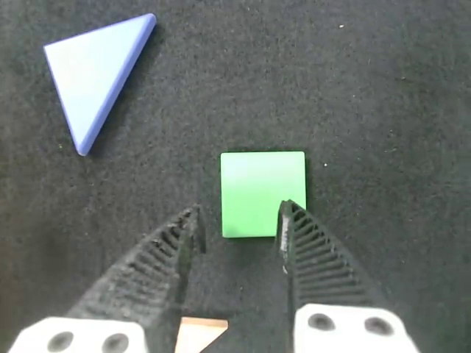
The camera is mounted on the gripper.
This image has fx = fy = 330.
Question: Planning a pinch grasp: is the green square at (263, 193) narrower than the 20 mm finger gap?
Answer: no

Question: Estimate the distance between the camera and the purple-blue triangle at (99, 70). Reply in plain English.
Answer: The camera is separated from the purple-blue triangle at (99, 70) by 141 mm.

